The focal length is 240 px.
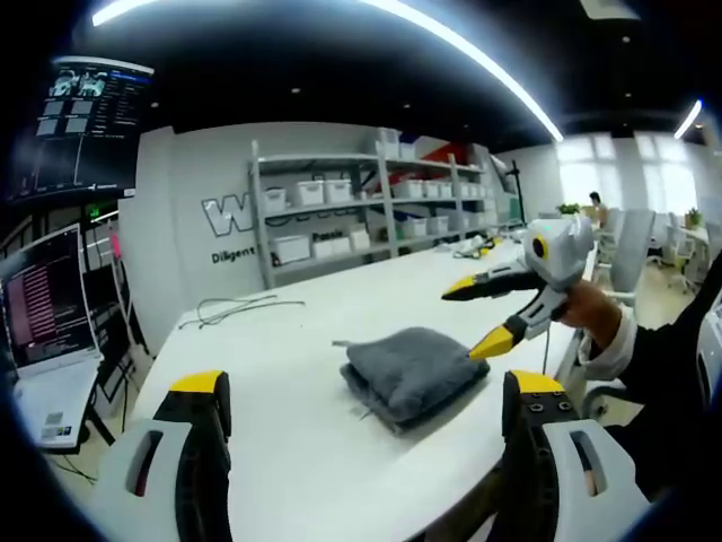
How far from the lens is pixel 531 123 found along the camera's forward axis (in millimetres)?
3599

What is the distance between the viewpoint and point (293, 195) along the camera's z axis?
2.65 metres

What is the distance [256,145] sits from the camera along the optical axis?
210.4 centimetres

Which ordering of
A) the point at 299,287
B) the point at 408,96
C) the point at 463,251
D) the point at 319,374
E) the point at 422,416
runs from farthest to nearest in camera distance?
the point at 408,96
the point at 463,251
the point at 299,287
the point at 319,374
the point at 422,416

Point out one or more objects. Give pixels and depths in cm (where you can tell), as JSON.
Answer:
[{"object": "grey folded towel", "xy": [412, 373], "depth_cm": 30.8}, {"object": "loose cable", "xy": [237, 305]}, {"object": "white table", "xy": [282, 452], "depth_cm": 23.0}, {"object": "laptop", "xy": [45, 305]}]

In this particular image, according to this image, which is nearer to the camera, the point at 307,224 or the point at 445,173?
the point at 307,224

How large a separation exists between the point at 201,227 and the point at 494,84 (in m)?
4.79

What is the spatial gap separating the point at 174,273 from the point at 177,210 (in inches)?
31.71

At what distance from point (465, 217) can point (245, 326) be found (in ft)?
15.97

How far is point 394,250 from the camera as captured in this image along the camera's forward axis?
3332 millimetres

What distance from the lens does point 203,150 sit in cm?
236.1

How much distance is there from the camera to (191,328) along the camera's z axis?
0.73 metres

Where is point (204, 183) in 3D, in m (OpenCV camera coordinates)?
(-2.076, -1.129, 2.450)

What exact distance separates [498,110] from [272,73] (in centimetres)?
398.0

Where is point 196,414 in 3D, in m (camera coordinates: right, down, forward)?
(-0.069, 0.059, 0.066)

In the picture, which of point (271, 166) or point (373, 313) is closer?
point (373, 313)

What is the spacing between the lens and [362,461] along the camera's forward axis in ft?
0.70

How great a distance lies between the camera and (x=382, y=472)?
193mm
